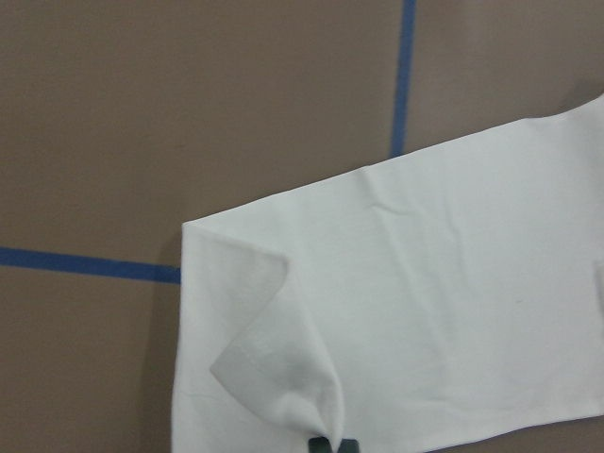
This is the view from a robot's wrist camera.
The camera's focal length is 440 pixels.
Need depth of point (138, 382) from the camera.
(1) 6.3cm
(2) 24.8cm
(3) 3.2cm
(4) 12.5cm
(2)
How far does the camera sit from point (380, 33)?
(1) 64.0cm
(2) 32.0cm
(2)
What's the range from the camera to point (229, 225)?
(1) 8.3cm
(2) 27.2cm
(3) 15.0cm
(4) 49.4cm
(2)
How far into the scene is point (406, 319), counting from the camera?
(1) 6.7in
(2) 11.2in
(2)
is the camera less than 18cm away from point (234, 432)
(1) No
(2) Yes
(1)
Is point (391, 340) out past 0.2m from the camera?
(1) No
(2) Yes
(2)
